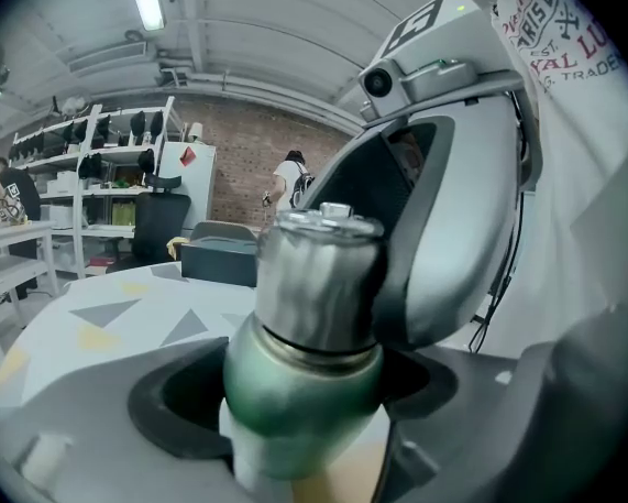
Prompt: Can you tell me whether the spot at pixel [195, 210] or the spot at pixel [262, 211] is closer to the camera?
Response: spot at pixel [195, 210]

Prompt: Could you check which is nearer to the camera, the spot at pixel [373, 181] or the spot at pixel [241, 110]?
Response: spot at pixel [373, 181]

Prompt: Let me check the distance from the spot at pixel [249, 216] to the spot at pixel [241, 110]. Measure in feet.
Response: 5.1

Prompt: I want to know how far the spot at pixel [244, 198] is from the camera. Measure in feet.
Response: 6.9

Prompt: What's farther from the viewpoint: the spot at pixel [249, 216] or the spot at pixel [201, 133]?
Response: spot at pixel [249, 216]

